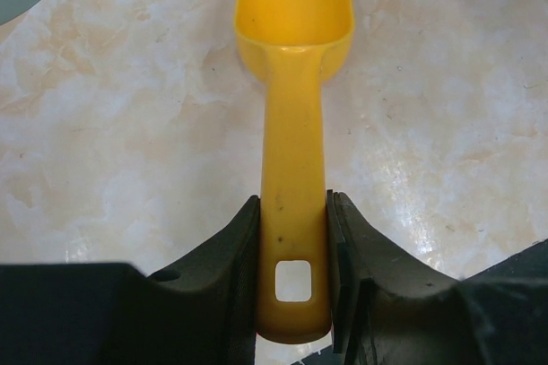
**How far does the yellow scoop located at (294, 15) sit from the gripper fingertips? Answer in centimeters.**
9.7 centimeters

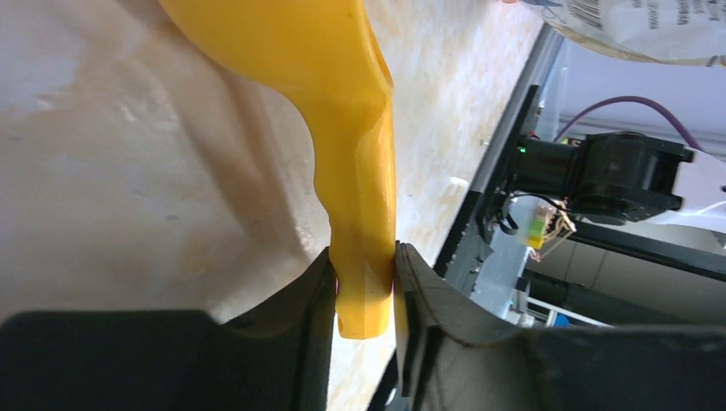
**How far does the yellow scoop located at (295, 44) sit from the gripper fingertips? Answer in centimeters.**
8.9 centimeters

